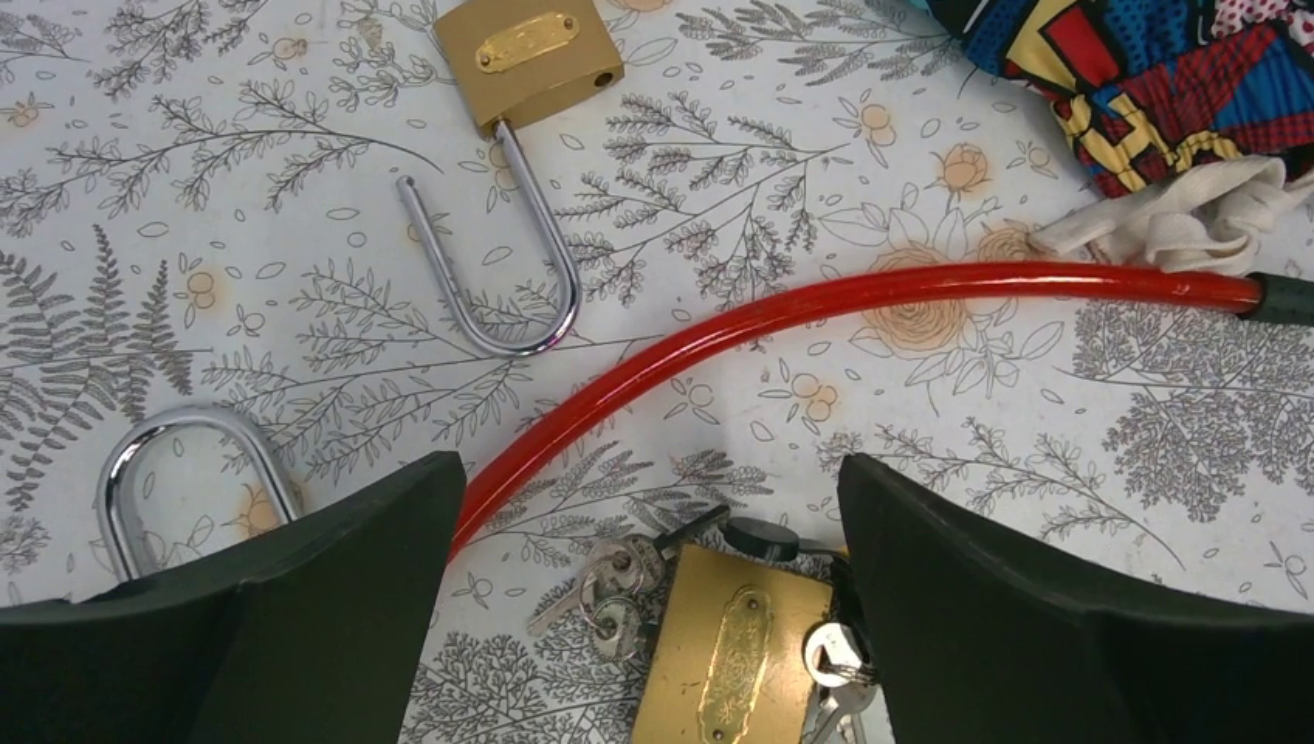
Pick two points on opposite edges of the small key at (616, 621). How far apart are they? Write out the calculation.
Actual size ≈ 2.0 cm
Edge pixels: (615, 595), (619, 660)
Size in pixels = √((619 − 615)² + (660 − 595)²) = 65 px
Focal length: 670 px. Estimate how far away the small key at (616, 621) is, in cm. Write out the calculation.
Depth = focal length × actual size / size in pixels = 670 × 2.0 / 65 = 20.6 cm
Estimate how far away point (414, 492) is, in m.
0.119
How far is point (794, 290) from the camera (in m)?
0.233
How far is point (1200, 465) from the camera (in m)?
0.234
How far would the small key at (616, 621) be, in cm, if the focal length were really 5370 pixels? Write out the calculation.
Depth = focal length × actual size / size in pixels = 5370 × 2.0 / 65 = 165.2 cm
